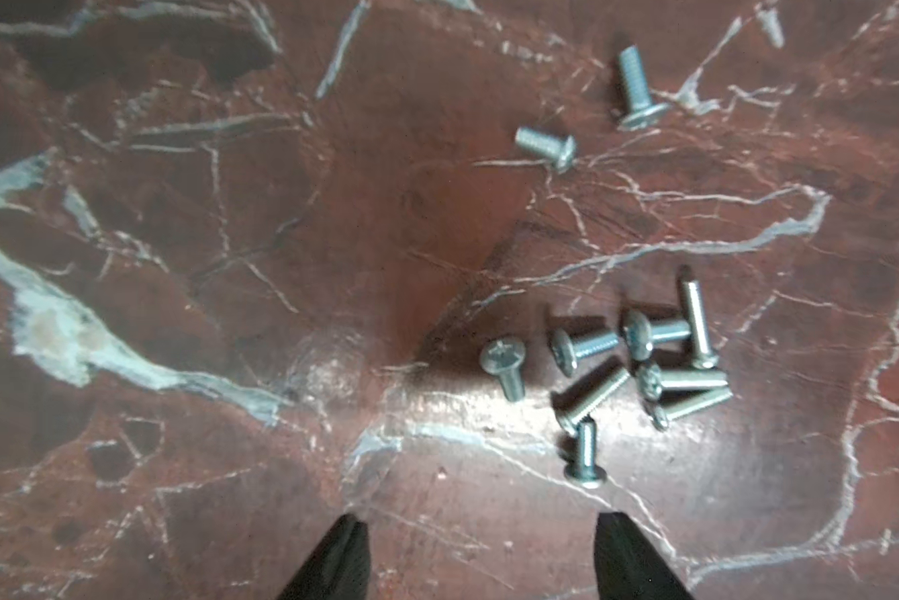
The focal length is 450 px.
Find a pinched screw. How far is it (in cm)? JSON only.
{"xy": [654, 379], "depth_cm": 11.8}
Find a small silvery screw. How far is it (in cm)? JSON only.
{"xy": [502, 359], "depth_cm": 11.6}
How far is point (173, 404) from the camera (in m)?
0.117
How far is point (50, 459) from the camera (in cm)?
11.9
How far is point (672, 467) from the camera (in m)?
0.132
